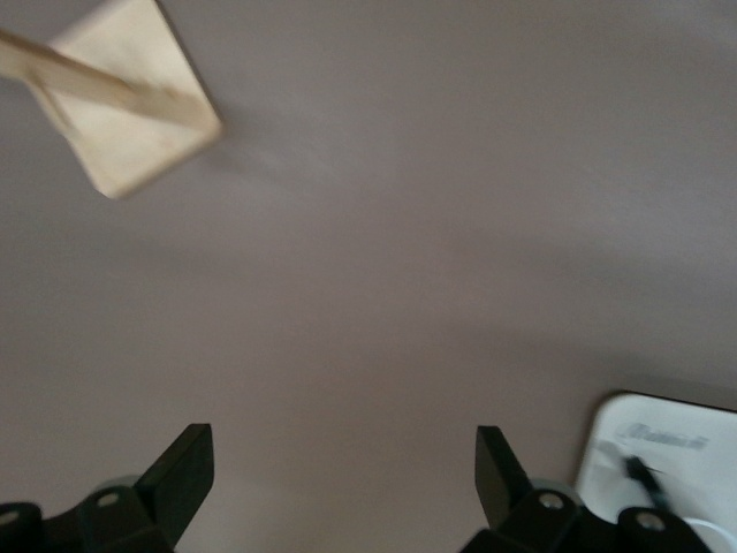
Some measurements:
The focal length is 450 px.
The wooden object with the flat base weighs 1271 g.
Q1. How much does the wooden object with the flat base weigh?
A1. The wooden object weighs 1271 g.

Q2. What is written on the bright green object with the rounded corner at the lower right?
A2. That object is white, not green; its lettering is too blurry to read.

Q3. What's the camera depth reading for the spot at pixel x=358, y=500? Give it in mm.
A3. 537 mm

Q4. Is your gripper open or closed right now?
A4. Your gripper is open.

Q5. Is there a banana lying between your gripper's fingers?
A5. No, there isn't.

